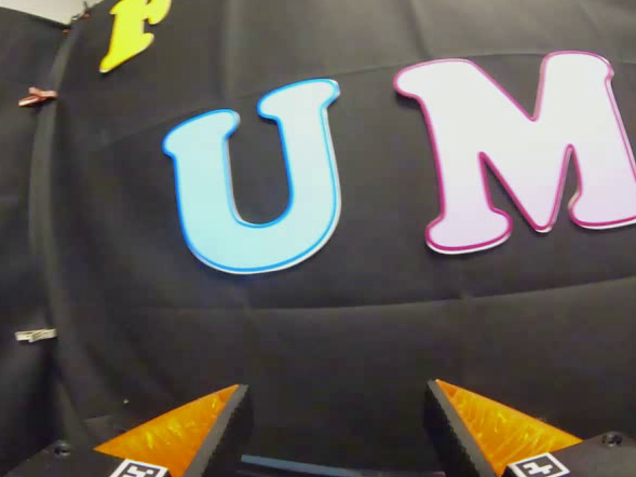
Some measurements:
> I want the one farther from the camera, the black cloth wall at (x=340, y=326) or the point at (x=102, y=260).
the point at (x=102, y=260)
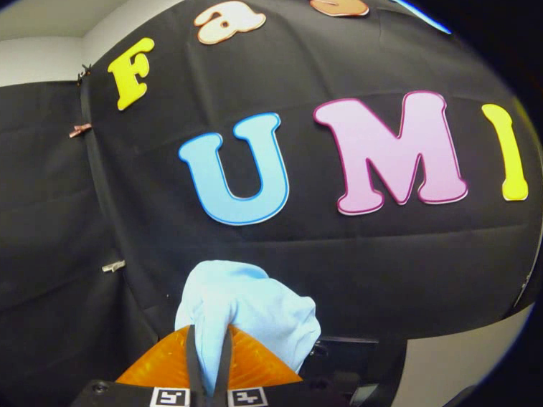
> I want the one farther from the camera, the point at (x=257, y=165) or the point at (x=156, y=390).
the point at (x=257, y=165)
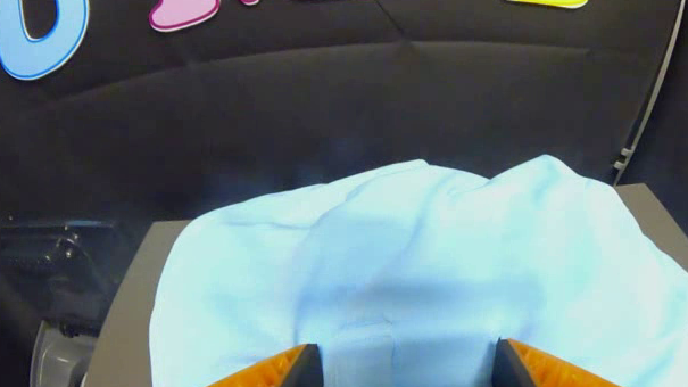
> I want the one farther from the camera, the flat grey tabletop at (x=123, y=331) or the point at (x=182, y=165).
the point at (x=182, y=165)
